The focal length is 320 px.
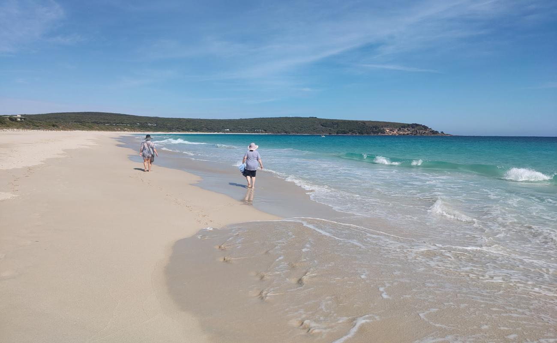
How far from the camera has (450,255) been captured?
5.25m

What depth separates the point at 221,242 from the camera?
5.58 meters

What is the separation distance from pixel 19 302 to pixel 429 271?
15.9ft

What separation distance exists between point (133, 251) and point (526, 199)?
11.5m

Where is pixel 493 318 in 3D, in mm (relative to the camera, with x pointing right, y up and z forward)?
(2200, -1503, 3326)

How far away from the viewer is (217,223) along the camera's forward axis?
6.86 meters

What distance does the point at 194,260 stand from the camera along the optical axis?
4.73 metres

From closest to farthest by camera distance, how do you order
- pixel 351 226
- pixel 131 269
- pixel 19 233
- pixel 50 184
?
pixel 131 269
pixel 19 233
pixel 351 226
pixel 50 184

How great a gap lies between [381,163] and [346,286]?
883 inches

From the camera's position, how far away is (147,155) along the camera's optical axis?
45.7ft

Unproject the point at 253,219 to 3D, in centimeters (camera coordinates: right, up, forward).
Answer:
(-57, -107, 723)

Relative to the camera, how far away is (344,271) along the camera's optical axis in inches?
173

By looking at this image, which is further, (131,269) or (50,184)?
(50,184)

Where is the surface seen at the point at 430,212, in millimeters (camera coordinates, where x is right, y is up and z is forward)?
(3898, -1058, 8312)

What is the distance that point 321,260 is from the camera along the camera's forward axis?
4.74m

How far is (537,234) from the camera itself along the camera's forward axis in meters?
6.53

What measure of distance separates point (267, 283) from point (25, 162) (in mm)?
13723

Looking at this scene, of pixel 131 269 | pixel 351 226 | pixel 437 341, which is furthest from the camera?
pixel 351 226

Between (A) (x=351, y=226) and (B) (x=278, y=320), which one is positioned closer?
(B) (x=278, y=320)

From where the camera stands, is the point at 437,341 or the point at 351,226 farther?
the point at 351,226

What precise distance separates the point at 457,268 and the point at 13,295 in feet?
18.1

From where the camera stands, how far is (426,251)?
5379 millimetres

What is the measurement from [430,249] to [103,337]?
4926mm
